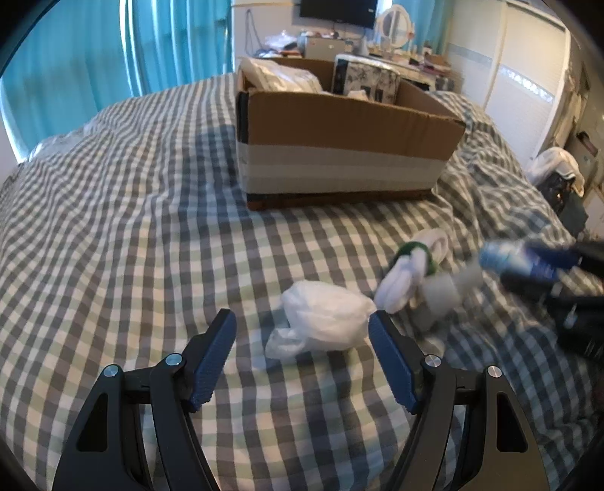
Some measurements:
Query: Camera-to-brown box at <340, 144> range?
Result: The brown box at <340, 144> is at a depth of 16.2 centimeters.
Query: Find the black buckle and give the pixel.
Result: There isn't a black buckle in this view.
